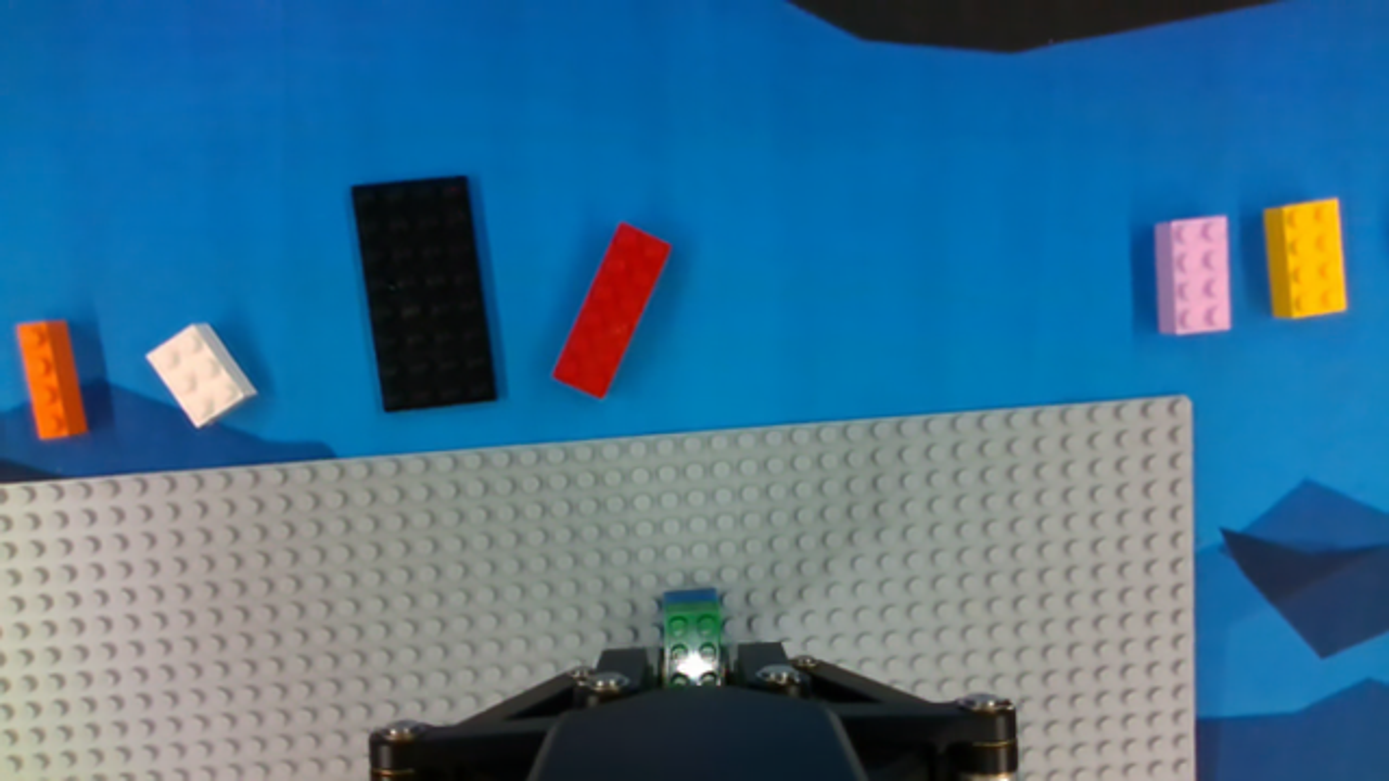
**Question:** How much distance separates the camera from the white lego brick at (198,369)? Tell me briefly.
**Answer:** 269 mm.

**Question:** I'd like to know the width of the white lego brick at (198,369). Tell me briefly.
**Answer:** 18 mm

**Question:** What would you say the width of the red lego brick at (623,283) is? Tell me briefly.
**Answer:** Roughly 16 mm.

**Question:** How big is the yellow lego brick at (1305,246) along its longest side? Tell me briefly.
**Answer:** 31 mm.

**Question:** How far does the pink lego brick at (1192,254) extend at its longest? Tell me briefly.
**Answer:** Looks like 32 mm.

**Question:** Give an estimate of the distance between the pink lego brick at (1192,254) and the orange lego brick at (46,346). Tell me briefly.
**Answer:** That's roughly 317 mm.

